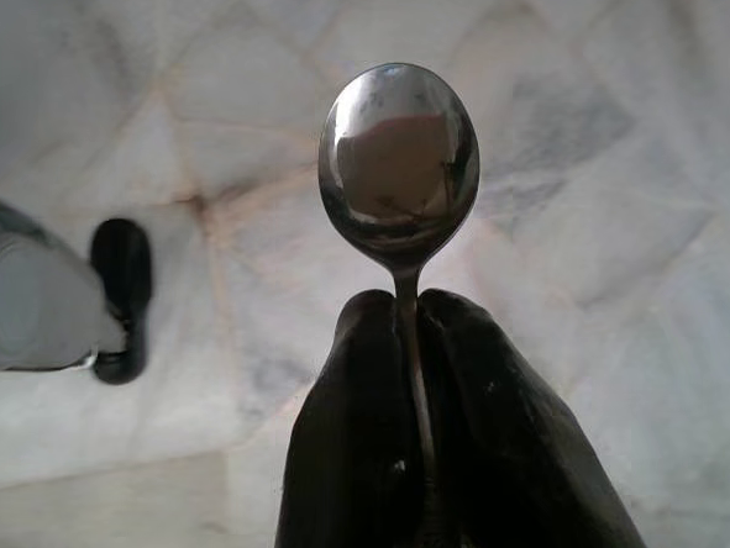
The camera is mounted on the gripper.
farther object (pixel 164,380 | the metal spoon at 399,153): pixel 164,380
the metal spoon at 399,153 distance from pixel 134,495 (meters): 0.687
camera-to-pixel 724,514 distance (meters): 0.863
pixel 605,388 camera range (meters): 0.761
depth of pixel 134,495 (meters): 0.634
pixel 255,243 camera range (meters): 0.635
